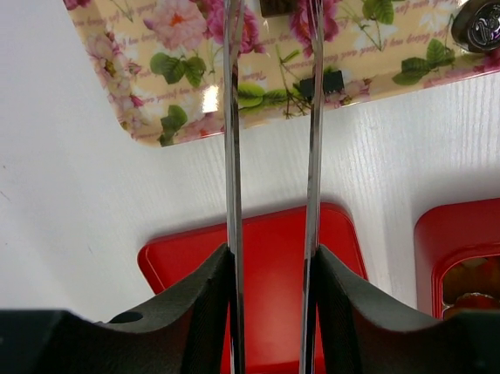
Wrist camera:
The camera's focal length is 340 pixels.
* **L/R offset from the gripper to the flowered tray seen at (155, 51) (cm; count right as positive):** -7
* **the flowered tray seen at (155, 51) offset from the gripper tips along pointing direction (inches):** 5
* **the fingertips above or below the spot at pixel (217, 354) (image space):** above
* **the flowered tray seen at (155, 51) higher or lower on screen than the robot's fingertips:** higher
